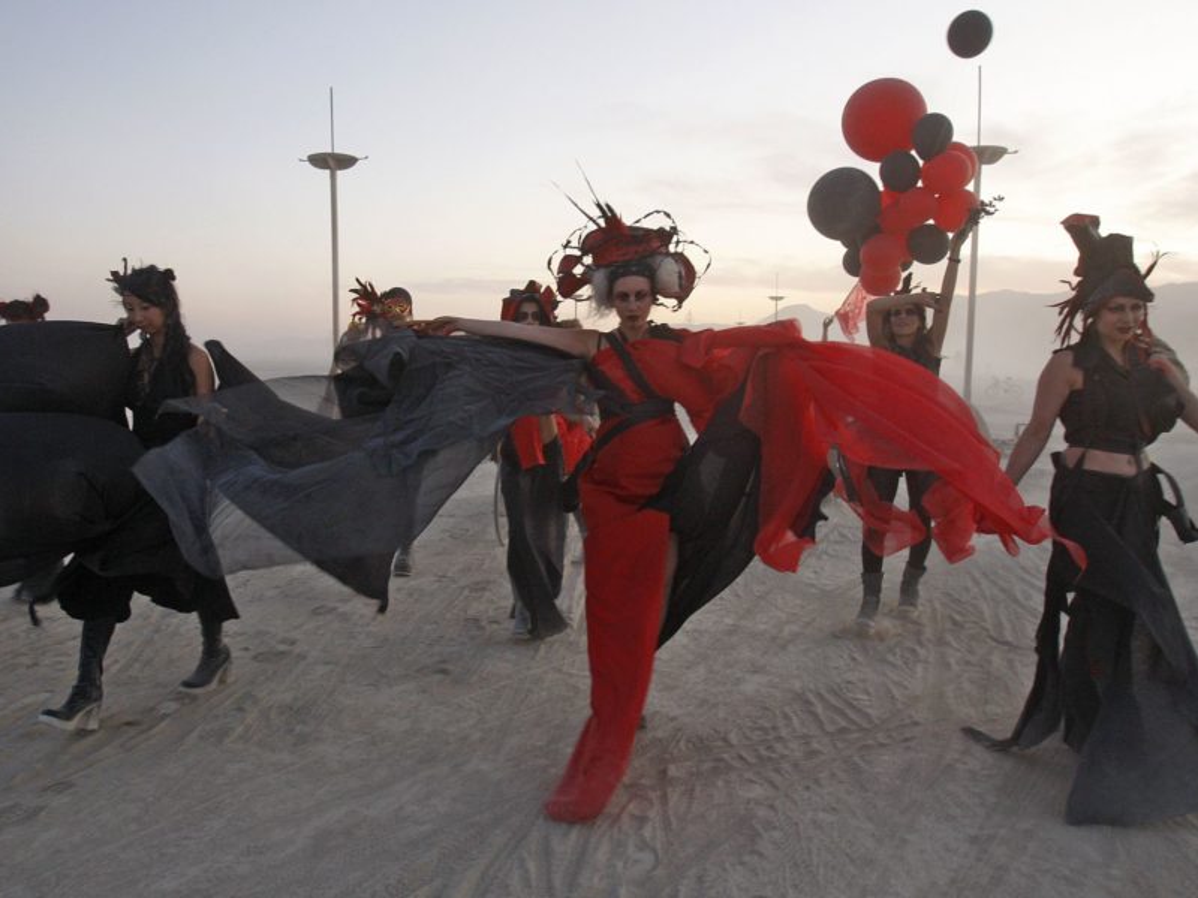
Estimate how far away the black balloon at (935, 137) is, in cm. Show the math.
Edge pixels: (930, 112), (930, 159)
Physical span ≈ 29.6 cm
Span in pixels = 159 - 112 = 47 px
Focal length ≈ 940 px
Distance = focal length × physical span / span in pixels = 940 × 29.6 / 47 = 592.0 cm
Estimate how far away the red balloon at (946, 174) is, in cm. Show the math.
Edge pixels: (923, 171), (975, 171)
Physical span ≈ 33.0 cm
Span in pixels = 975 - 923 = 52 px
Distance = focal length × physical span / span in pixels = 940 × 33.0 / 52 = 596.5 cm
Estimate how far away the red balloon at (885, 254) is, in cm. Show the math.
Edge pixels: (860, 255), (909, 255)
Physical span ≈ 32.6 cm
Span in pixels = 909 - 860 = 49 px
Distance = focal length × physical span / span in pixels = 940 × 32.6 / 49 = 625.4 cm
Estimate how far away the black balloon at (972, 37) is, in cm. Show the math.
Edge pixels: (969, 9), (969, 59)
Physical span ≈ 32.9 cm
Span in pixels = 59 - 9 = 50 px
Distance = focal length × physical span / span in pixels = 940 × 32.9 / 50 = 618.5 cm
